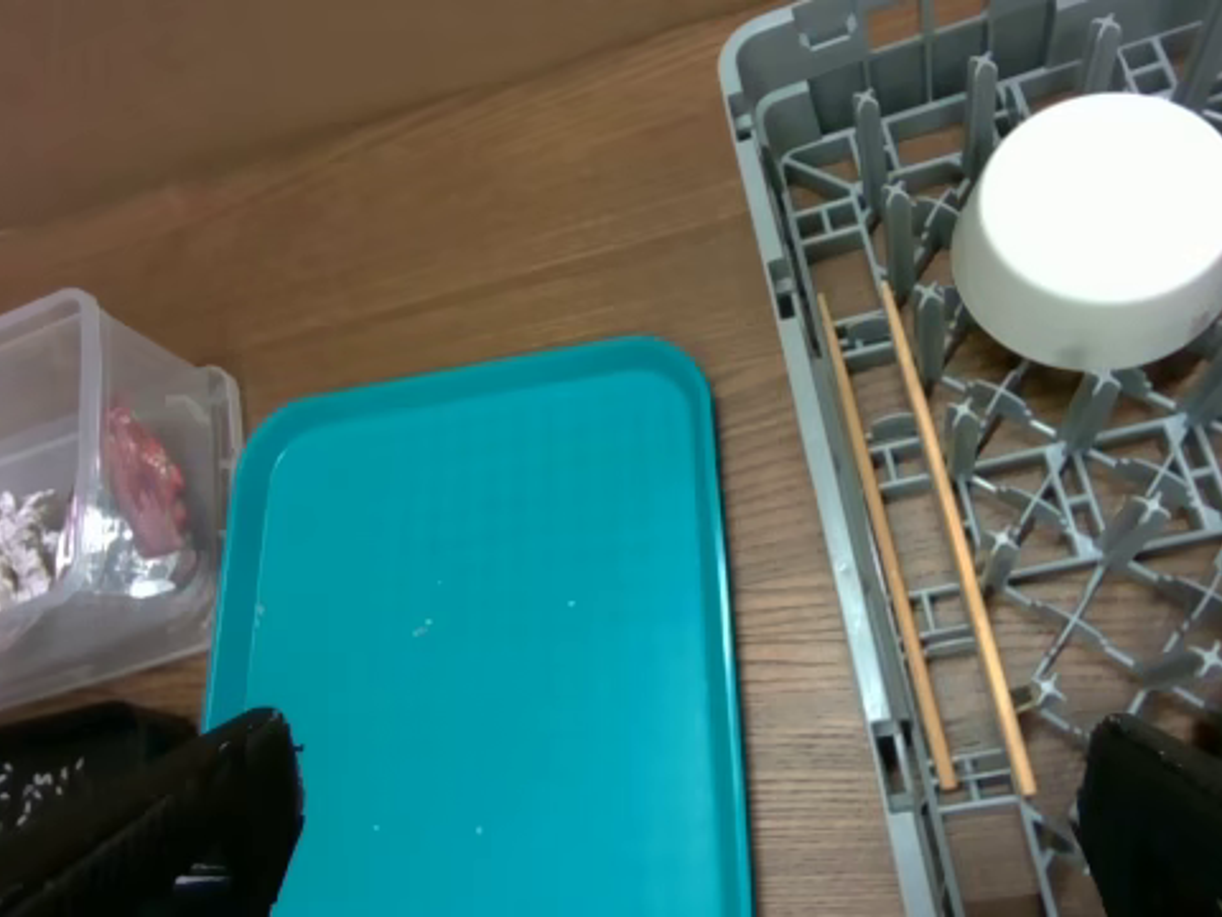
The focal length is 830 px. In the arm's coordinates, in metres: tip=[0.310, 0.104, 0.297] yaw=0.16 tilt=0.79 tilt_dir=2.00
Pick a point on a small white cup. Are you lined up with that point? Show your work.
Small white cup: pixel (1098, 227)
Spot straight below the gripper: (861, 740)
Offset right in the image ~ 0.109 m
Offset up in the image ~ 0.193 m
Image right, in the arm's axes = (cos(yaw), sin(yaw)) = (cos(0.16), sin(0.16)) = (0.987, 0.159)
Image up, in the arm's axes = (-sin(yaw), cos(yaw)) = (-0.159, 0.987)
Move = offset right * image right + offset up * image up = 0.109 * (0.987, 0.159) + 0.193 * (-0.159, 0.987) = (0.077, 0.208) m
Target = tip + move = (0.310, 0.104) + (0.077, 0.208) = (0.387, 0.312) m
Length of the move = sqrt(0.077**2 + 0.208**2) = 0.222 m
Lined up (within 0.02 m)? 0.222 >= 0.02, so no
